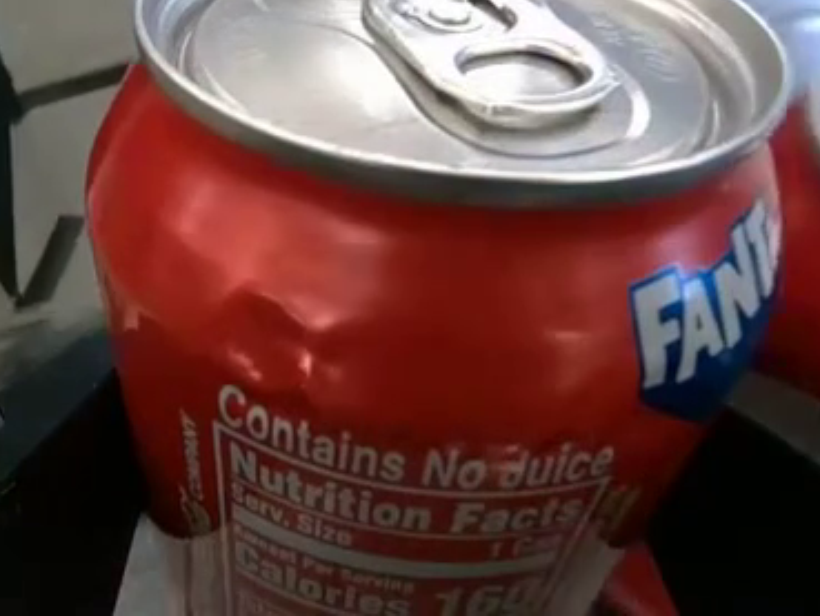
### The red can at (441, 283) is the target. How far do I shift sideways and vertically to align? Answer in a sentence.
Jog 0.0 in right and 1.2 in up.

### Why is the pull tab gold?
It's silver, not gold.

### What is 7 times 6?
7 times 6 is 42.

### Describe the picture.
A close-up of a dented red Fanta can with a silver top and a nutrition label, with dark shapes on both sides and another red object at the right edge.

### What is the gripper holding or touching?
Apparently a red Fanta can

